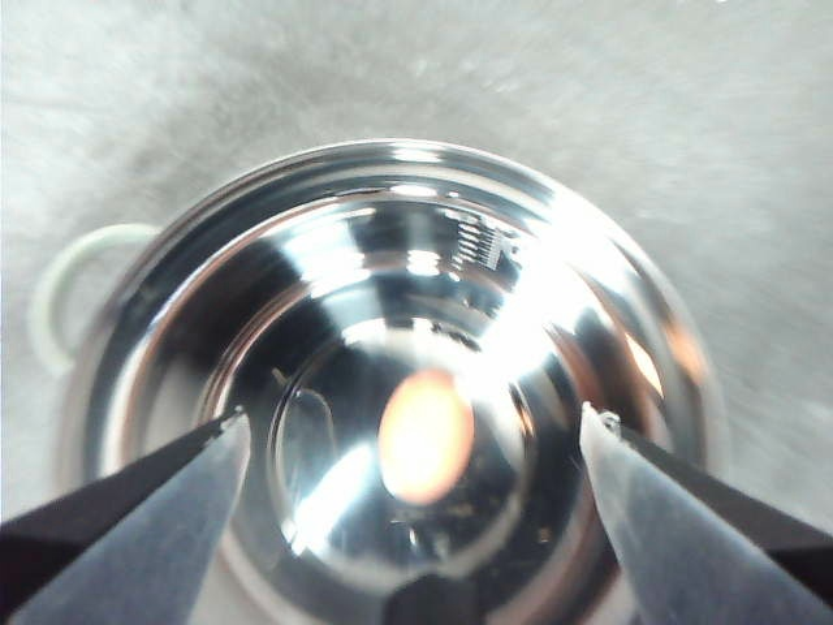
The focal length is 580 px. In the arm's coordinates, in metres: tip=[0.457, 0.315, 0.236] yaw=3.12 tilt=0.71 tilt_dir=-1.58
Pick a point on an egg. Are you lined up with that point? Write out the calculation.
Egg: pixel (426, 436)
Where the gripper would land, going straight down: (428, 471)
Gap right in the image ≈ -0.001 m
Gap up in the image ≈ 0.015 m
Image right, in the arm's axes = (cos(yaw), sin(yaw)) = (cos(3.12), sin(3.12)) = (-1.000, 0.022)
Image up, in the arm's axes = (-sin(yaw), cos(yaw)) = (-0.022, -1.000)
Move = gap right · image right + gap up · image up = -0.001 · (-1.000, 0.022) + 0.015 · (-0.022, -1.000) = (0.001, -0.015) m
Target = tip + move = (0.457, 0.315) + (0.001, -0.015) = (0.458, 0.300) m
Distance to move = √(0.001² + (-0.015)²) = 0.015 m
Lined up (within 0.02 m)? 0.015 < 0.02, so yes
